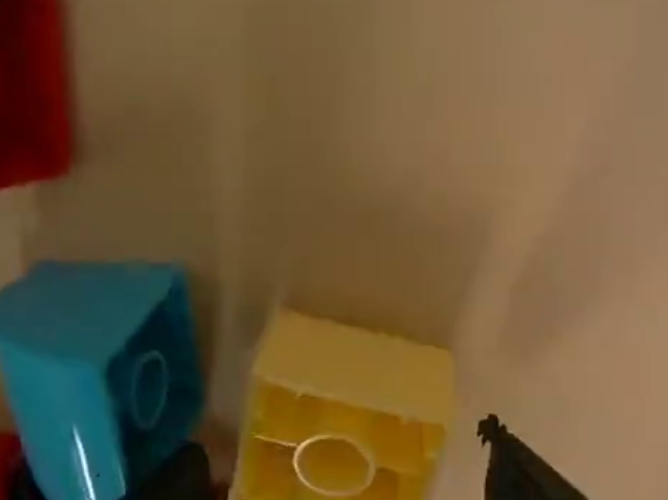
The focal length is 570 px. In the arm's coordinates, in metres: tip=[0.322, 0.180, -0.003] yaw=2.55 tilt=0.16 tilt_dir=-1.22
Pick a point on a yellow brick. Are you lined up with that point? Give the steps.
Yellow brick: pixel (331, 467)
Spot straight below the gripper: (349, 467)
Error right in the image ≈ -0.003 m
Error up in the image ≈ 0.001 m
Image right, in the arm's axes = (cos(yaw), sin(yaw)) = (cos(2.55), sin(2.55)) = (-0.830, 0.558)
Image up, in the arm's axes = (-sin(yaw), cos(yaw)) = (-0.558, -0.830)
Move = error right × image right + error up × image up = -0.003 × (-0.830, 0.558) + 0.001 × (-0.558, -0.830) = (0.002, -0.003) m
New position = tip + move = (0.322, 0.180) + (0.002, -0.003) = (0.324, 0.177) m
Distance to move = √(0.002² + (-0.003)²) = 0.004 m
Lined up (within 0.02 m)? 0.004 < 0.02, so yes
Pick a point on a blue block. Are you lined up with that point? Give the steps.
Blue block: pixel (88, 375)
Spot straight below the gripper: (349, 467)
Error right in the image ≈ -0.037 m
Error up in the image ≈ 0.022 m
Image right, in the arm's axes = (cos(yaw), sin(yaw)) = (cos(2.55), sin(2.55)) = (-0.830, 0.558)
Image up, in the arm's axes = (-sin(yaw), cos(yaw)) = (-0.558, -0.830)
Move = error right × image right + error up × image up = -0.037 × (-0.830, 0.558) + 0.022 × (-0.558, -0.830) = (0.018, -0.039) m
New position = tip + move = (0.322, 0.180) + (0.018, -0.039) = (0.340, 0.141) m
Distance to move = √(0.018² + (-0.039)²) = 0.043 m
Lined up (within 0.02 m)? 0.043 ≥ 0.02, so no
